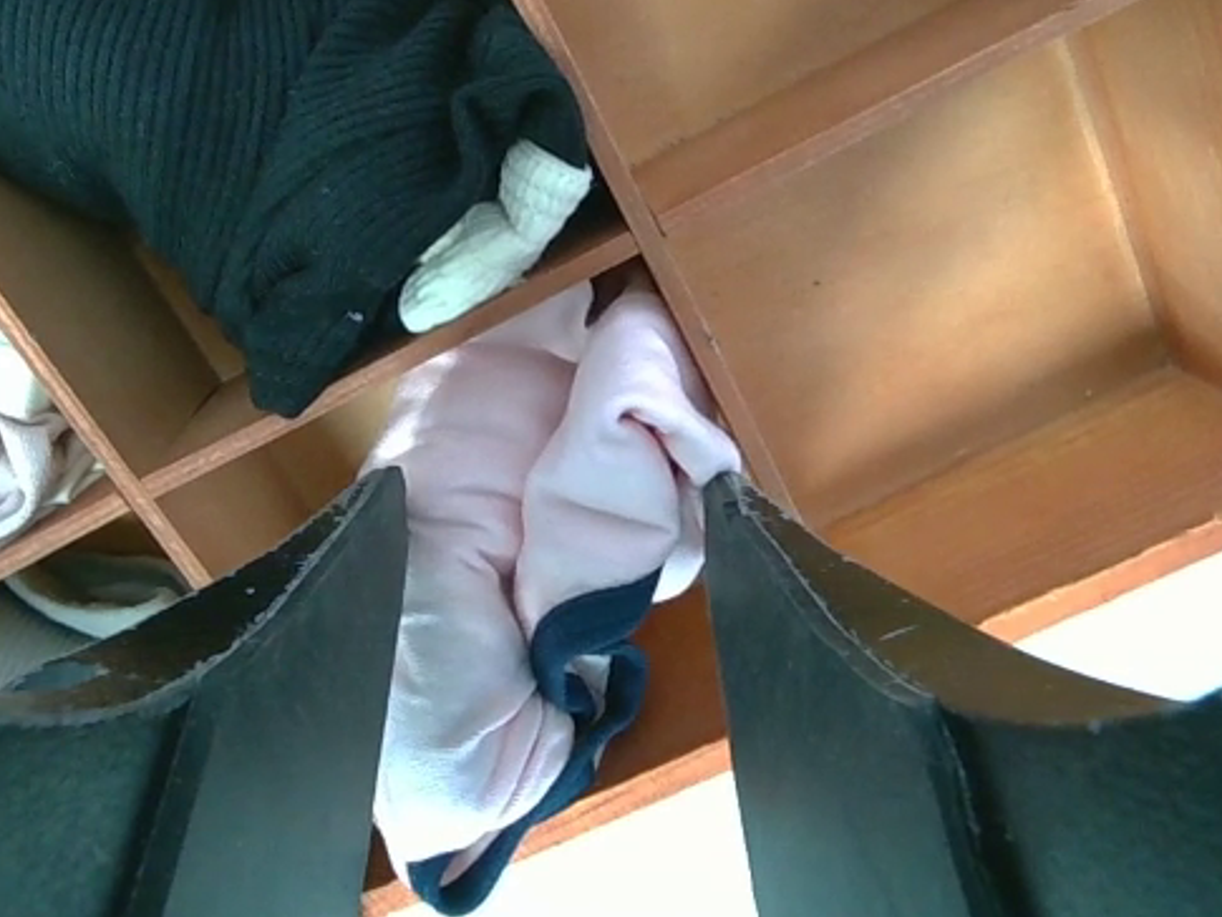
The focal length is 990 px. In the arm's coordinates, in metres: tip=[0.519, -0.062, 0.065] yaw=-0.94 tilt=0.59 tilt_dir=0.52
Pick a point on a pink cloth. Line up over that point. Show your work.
Pink cloth: pixel (558, 444)
Going straight down, the gripper lands at: (552, 485)
Gap right in the image ≈ 0.000 m
Gap up in the image ≈ 0.007 m
Image right, in the arm's axes = (cos(yaw), sin(yaw)) = (cos(-0.94), sin(-0.94)) = (0.590, -0.808)
Image up, in the arm's axes = (-sin(yaw), cos(yaw)) = (0.808, 0.590)
Move = gap right × image right + gap up × image up = 0.000 × (0.590, -0.808) + 0.007 × (0.808, 0.590) = (0.006, 0.004) m
Goal = tip + move = (0.519, -0.062) + (0.006, 0.004) = (0.525, -0.058) m
Length of the move = √(0.006² + 0.004²) = 0.007 m
Already lined up (within 0.02 m)? 0.007 < 0.02, so yes
